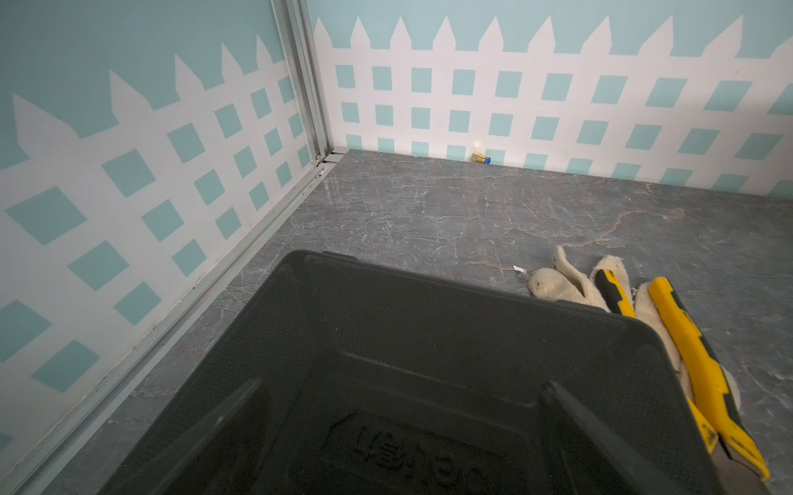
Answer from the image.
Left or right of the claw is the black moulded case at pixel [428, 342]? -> right
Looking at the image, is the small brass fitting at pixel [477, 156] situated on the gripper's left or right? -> right
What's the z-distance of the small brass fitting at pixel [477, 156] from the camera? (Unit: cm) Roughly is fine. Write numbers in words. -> forty-three centimetres
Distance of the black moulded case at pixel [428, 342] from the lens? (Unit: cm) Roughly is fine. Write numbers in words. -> fourteen centimetres
